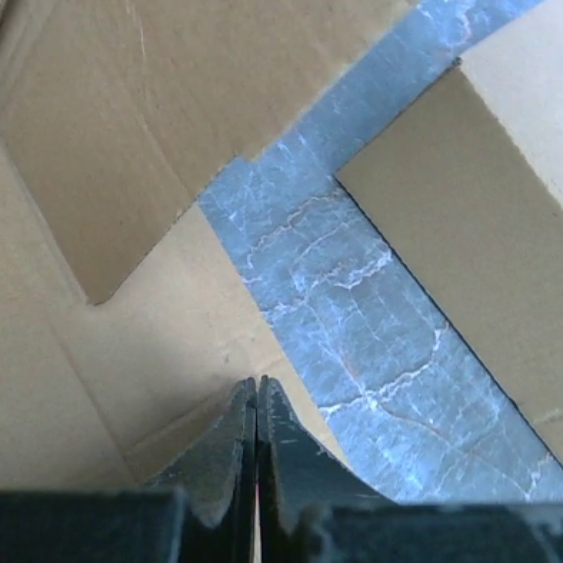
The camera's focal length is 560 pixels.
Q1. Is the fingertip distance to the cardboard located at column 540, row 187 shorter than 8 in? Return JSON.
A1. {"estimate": true}

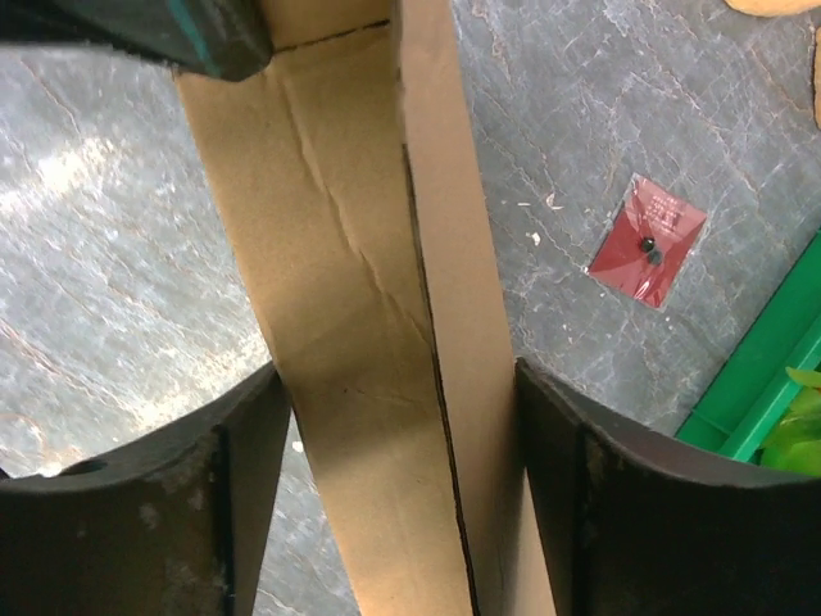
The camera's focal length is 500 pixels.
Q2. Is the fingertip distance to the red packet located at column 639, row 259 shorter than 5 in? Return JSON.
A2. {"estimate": false}

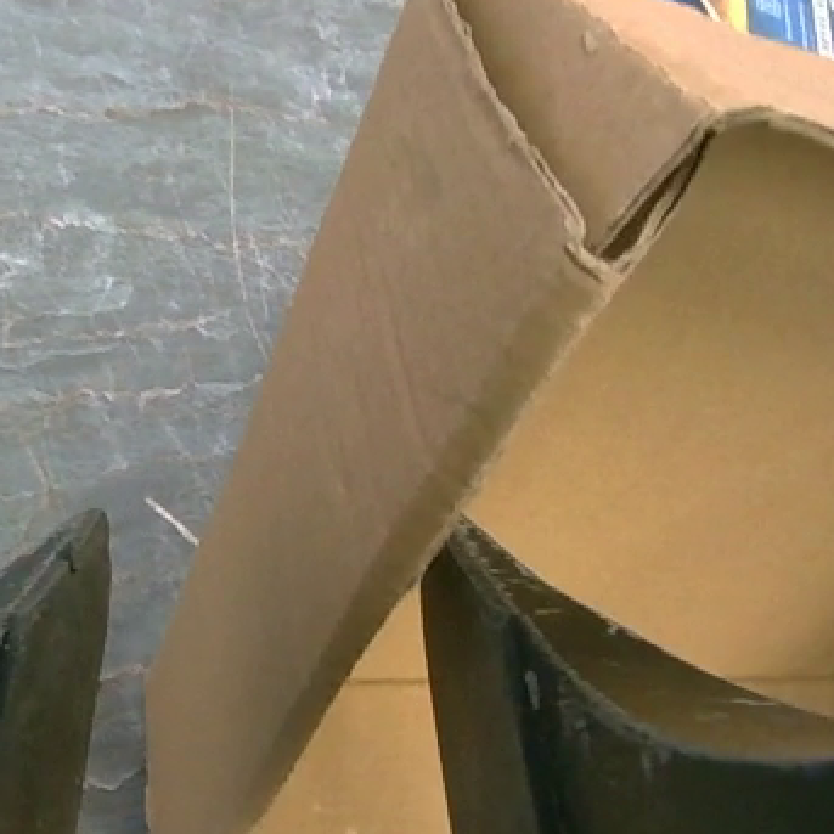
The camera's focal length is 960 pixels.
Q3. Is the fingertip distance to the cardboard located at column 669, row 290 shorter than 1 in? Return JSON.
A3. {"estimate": false}

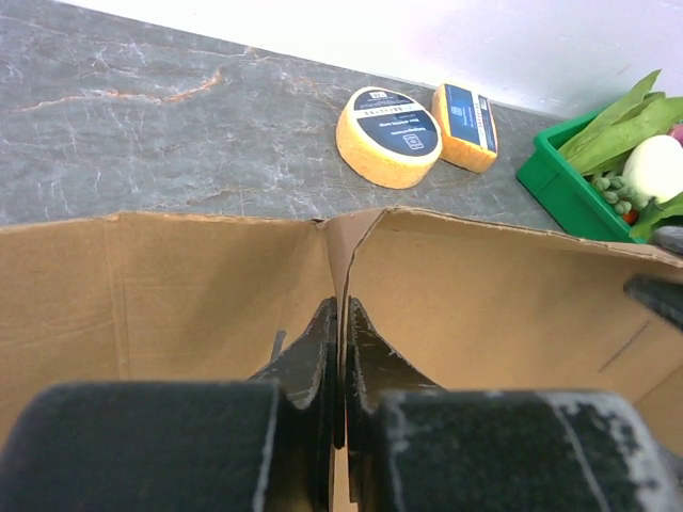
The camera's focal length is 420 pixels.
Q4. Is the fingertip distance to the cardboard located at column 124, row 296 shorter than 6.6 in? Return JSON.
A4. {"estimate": true}

